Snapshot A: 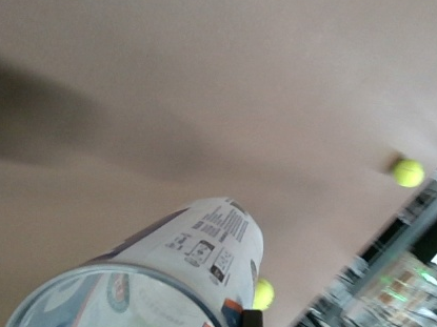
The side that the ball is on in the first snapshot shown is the right.
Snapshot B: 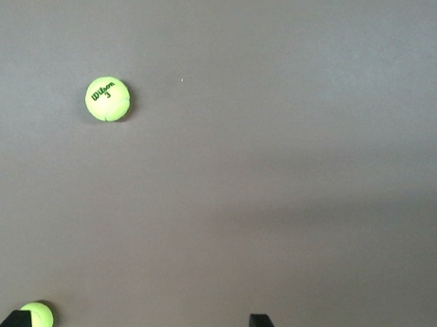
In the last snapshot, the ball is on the left.
